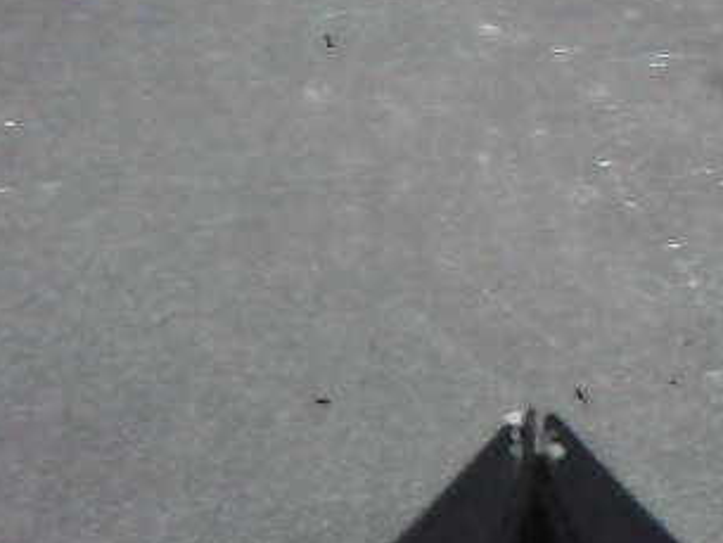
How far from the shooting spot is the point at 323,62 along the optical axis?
0.496m

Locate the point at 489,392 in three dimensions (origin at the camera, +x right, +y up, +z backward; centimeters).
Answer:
(3.7, -3.5, -31.0)

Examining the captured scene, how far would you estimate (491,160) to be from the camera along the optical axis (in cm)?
41.8

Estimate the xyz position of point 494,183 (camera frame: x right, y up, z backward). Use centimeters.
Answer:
(5.0, 3.3, -40.4)

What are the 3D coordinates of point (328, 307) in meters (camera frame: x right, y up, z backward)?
(-0.010, -0.011, -0.347)

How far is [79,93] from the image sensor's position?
47.4 centimetres

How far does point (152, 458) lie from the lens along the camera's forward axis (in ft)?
0.976

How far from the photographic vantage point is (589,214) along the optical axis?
384 mm

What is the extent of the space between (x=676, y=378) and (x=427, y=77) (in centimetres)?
21.9

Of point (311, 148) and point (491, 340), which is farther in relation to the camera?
point (311, 148)

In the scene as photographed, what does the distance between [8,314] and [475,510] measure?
0.904 ft

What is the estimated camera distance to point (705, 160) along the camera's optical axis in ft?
1.351

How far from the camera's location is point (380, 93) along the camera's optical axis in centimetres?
46.9

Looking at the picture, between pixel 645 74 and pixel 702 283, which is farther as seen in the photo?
pixel 645 74

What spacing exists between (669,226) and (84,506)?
212 mm

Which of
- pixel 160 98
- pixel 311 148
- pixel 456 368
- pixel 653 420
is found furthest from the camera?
pixel 160 98

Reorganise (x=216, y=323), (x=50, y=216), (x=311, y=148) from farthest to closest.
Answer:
(x=311, y=148) → (x=50, y=216) → (x=216, y=323)

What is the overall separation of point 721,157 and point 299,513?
9.17 inches

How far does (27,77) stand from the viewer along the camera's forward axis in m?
0.489

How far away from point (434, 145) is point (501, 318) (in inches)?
4.50

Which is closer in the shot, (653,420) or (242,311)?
(653,420)

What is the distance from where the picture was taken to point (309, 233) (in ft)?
1.252

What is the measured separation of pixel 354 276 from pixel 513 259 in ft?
0.176
